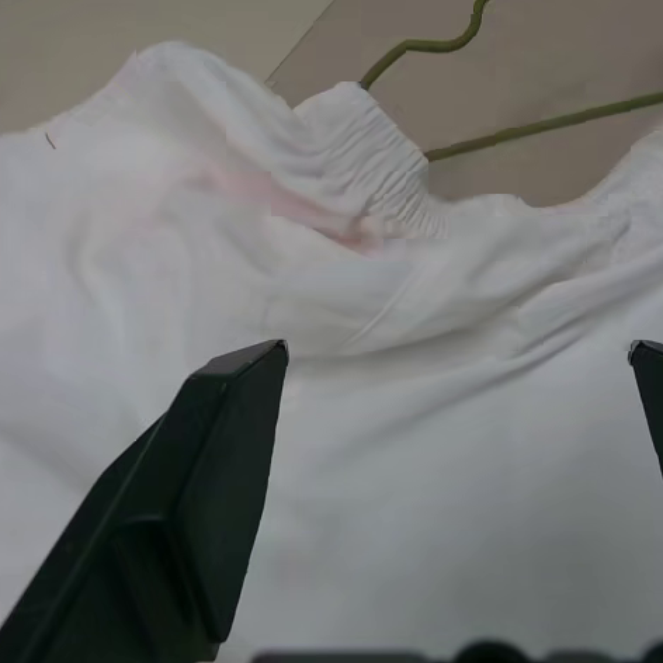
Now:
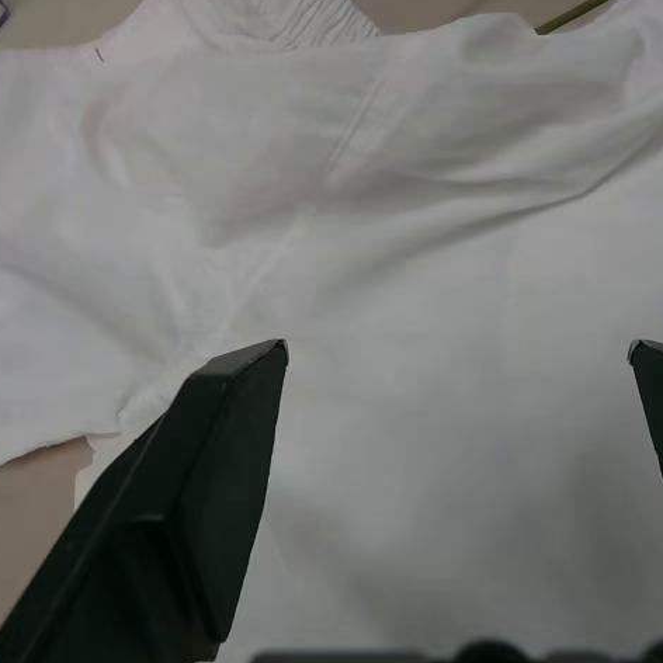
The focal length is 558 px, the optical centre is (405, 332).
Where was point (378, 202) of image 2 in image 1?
[388, 361]
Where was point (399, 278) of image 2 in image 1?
[412, 445]
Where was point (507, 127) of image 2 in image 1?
[513, 290]
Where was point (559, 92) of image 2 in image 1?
[561, 258]
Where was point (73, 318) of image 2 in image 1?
[50, 469]
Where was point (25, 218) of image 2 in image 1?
out of view
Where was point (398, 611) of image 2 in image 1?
out of view
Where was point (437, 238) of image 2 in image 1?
[449, 402]
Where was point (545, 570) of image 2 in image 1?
out of view
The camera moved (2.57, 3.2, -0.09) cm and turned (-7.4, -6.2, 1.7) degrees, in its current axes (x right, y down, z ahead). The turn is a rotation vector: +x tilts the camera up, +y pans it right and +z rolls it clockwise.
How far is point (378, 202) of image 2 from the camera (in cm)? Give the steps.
Same point in image 1: (388, 361)
Lens distortion: small
Without the rotation = (388, 361) rotated by (7.4, 6.2, -1.7) degrees = (448, 288)
Disparity in y = 288 − 202 = 86 px
Pixels from centre = 288 − 332 = -44 px
Depth = (focal length × move down − pixels from centre × move ahead) / disparity = (558 × 3.2 − (-44) × (-0.09)) / 86 = (1785.6 − 3.96) / 86 = 1781.64 / 86 = 20.7 cm
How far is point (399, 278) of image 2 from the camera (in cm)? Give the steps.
Same point in image 1: (412, 445)
Lens distortion: small
Without the rotation = (412, 445) rotated by (7.4, 6.2, -1.7) degrees = (474, 371)
Disparity in y = 371 − 278 = 93 px
Pixels from centre = 371 − 332 = 39 px
Depth = (focal length × move down − pixels from centre × move ahead) / disparity = (558 × 3.2 − 39 × (-0.09)) / 93 = (1785.6 − (-3.51)) / 93 = 1789.11 / 93 = 19.2 cm
